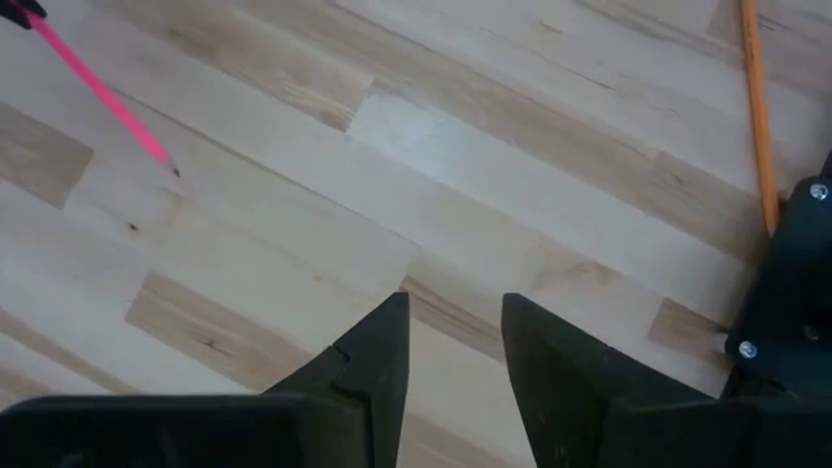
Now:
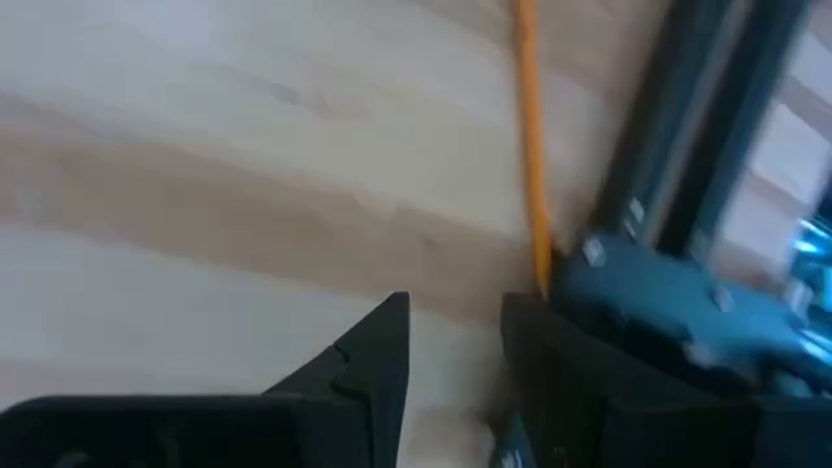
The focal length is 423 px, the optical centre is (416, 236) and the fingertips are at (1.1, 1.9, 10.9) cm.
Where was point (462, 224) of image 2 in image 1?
[706, 171]
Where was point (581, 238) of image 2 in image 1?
[805, 186]
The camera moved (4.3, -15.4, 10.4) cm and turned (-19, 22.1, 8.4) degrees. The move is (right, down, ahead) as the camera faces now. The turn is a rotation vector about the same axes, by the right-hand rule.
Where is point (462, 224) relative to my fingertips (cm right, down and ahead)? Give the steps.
Same point in image 1: (706, 171)
Lens distortion: small
Corrected for the turn = (706, 171) rotated by (19, -22.1, -8.4) degrees = (506, 7)
Disparity in y = 7 - 224 = -217 px
Pixels from centre = 7 - 236 = -229 px
Depth = (focal length * move down - pixels from centre * move ahead) / disparity = (423 * (-15.4) - (-229) * 10.4) / (-217) = (-6514.2 - (-2381.6)) / (-217) = -4132.6 / (-217) = 19.0 cm
Right of the camera = (x - centre x) * depth / focal length = (462 - 416) * 19.0 / 423 = 2.1 cm
Down from the camera = (y - centre y) * depth / focal length = (224 - 236) * 19.0 / 423 = -0.5 cm
From the fingertips = (right, down, depth) - fingertips = (2.1, -0.5, 19.0) - (1.1, 1.9, 10.9) = (1.0, -2.4, 8.1) cm
If I closed now, would that point be between the fingertips? no
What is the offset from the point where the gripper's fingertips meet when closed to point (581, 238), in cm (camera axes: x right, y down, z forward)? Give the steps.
Same point in image 1: (805, 186)
Lens distortion: small
Corrected for the turn = (805, 186) rotated by (19, -22.1, -8.4) degrees = (579, 21)
Disparity in y = 21 - 238 = -217 px
Pixels from centre = 21 - 236 = -215 px
Depth = (focal length * move down - pixels from centre * move ahead) / disparity = (423 * (-15.4) - (-215) * 10.4) / (-217) = (-6514.2 - (-2236)) / (-217) = -4278.2 / (-217) = 19.7 cm
Right of the camera = (x - centre x) * depth / focal length = (581 - 416) * 19.7 / 423 = 7.7 cm
Down from the camera = (y - centre y) * depth / focal length = (238 - 236) * 19.7 / 423 = 0.1 cm
From the fingertips = (right, down, depth) - fingertips = (7.7, 0.1, 19.7) - (1.1, 1.9, 10.9) = (6.6, -1.8, 8.8) cm
If I closed now, would that point be between the fingertips? no
